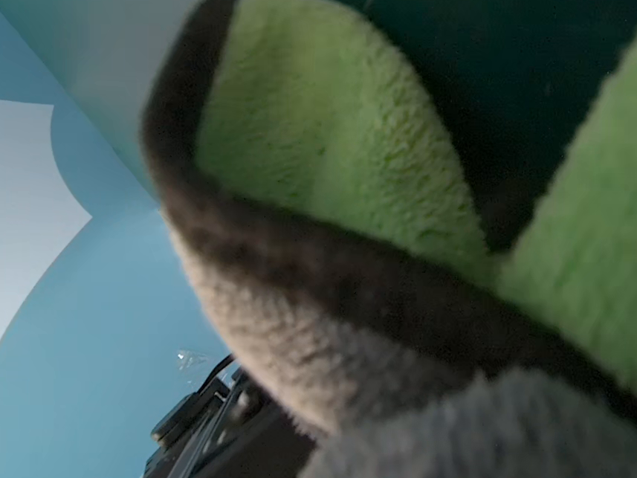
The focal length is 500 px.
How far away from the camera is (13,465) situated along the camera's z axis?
728 mm

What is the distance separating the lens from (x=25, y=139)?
61.2 centimetres

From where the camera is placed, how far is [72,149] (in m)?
0.637

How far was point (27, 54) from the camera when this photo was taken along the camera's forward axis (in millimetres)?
583

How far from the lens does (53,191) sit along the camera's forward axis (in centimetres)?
64.3

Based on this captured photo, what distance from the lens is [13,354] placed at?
0.682 m
